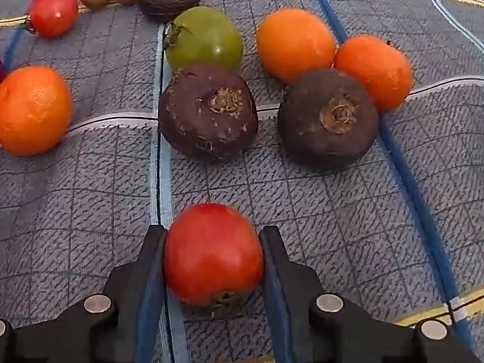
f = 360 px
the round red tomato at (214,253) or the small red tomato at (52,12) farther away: The small red tomato.
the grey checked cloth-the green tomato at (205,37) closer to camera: The grey checked cloth.
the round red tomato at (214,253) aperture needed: 29 mm.
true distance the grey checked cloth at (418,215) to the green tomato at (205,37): 120 mm.
